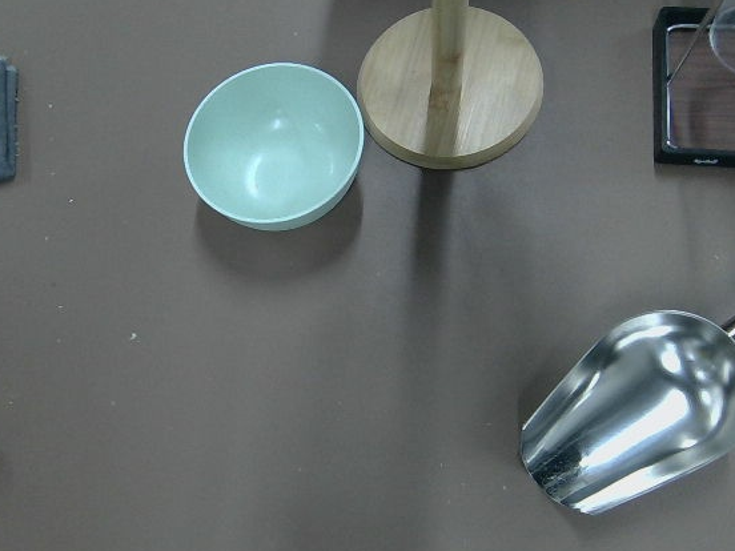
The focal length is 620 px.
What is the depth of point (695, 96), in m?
0.477
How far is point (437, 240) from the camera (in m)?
0.475
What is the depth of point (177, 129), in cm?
53.3
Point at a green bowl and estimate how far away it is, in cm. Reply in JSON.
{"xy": [273, 143], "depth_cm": 50.2}
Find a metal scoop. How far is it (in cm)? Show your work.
Location: (658, 402)
Opposite edges: (619, 324), (692, 470)
Apparent size = sqrt((692 - 619)^2 + (470 - 324)^2) = 163 px
Physical size: about 9.9 cm
Depth = focal length * physical size / apparent size = 620 * 9.9 / 163 = 37.7 cm
